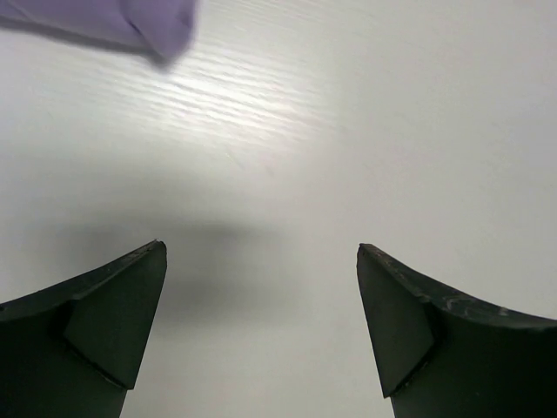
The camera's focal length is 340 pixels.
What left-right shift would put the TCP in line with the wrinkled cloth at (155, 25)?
6.5 cm left
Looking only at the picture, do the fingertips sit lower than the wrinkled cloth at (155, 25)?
yes
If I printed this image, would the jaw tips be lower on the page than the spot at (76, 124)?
yes
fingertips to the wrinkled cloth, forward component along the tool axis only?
13.2 cm
